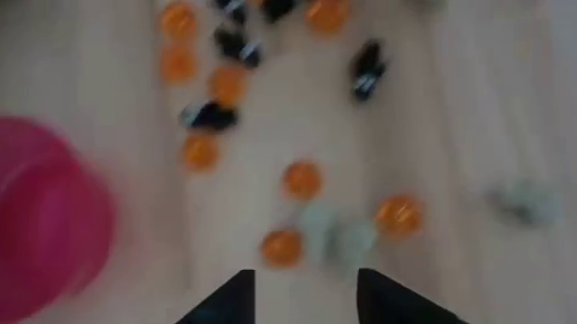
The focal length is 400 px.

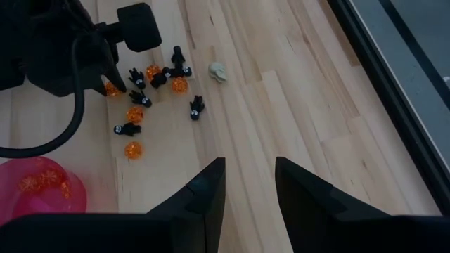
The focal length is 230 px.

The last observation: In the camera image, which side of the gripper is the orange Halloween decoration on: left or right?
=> left
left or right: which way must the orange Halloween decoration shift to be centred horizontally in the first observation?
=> left
